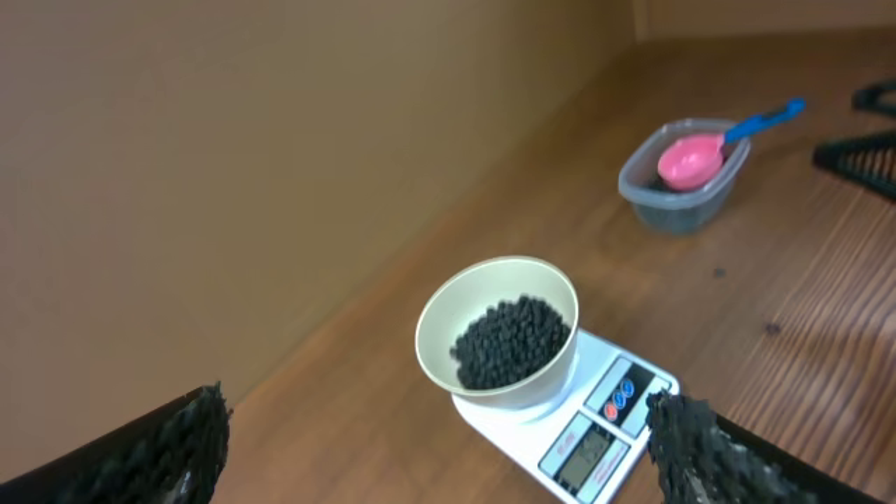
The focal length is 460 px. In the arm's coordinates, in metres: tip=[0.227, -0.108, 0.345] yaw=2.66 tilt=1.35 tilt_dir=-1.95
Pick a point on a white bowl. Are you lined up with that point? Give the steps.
White bowl: at (500, 336)
Where the gripper would land if it went straight down: below the image
Error right in the image ~ -0.063 m
Error up in the image ~ 0.257 m
Image right, in the arm's axes = (cos(yaw), sin(yaw)) = (cos(2.66), sin(2.66)) = (-0.886, 0.463)
Image up, in the arm's axes = (-sin(yaw), cos(yaw)) = (-0.463, -0.886)
Move = error right * image right + error up * image up = -0.063 * (-0.886, 0.463) + 0.257 * (-0.463, -0.886) = (-0.063, -0.257) m
New position = tip + move = (0.227, -0.108) + (-0.063, -0.257) = (0.164, -0.365) m
Distance to move = sqrt((-0.063)**2 + (-0.257)**2) = 0.265 m
Lined up (within 0.02 m)? 0.265 >= 0.02, so no
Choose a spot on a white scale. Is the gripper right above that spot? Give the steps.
White scale: at (588, 422)
Where the gripper would land if it went straight down: below the image
Error right in the image ~ -0.001 m
Error up in the image ~ 0.170 m
Image right, in the arm's axes = (cos(yaw), sin(yaw)) = (cos(2.66), sin(2.66)) = (-0.886, 0.463)
Image up, in the arm's axes = (-sin(yaw), cos(yaw)) = (-0.463, -0.886)
Move = error right * image right + error up * image up = -0.001 * (-0.886, 0.463) + 0.170 * (-0.463, -0.886) = (-0.078, -0.151) m
New position = tip + move = (0.227, -0.108) + (-0.078, -0.151) = (0.149, -0.259) m
Distance to move = sqrt((-0.078)**2 + (-0.151)**2) = 0.170 m
Lined up (within 0.02 m)? 0.170 >= 0.02, so no
